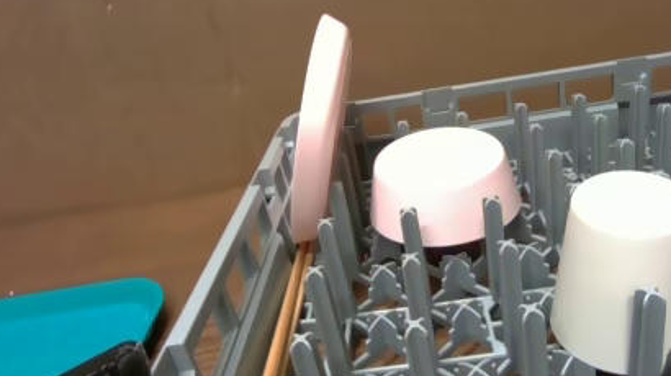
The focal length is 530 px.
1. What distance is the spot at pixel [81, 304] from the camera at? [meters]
About 0.482 m
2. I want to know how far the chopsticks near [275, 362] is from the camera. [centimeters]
About 31.9 cm
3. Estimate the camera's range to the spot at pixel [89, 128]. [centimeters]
About 63.6 cm
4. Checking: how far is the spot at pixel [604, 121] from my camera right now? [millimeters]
About 437 mm
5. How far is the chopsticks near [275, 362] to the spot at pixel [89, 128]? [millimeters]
About 433 mm
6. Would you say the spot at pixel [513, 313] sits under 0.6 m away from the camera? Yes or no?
Yes
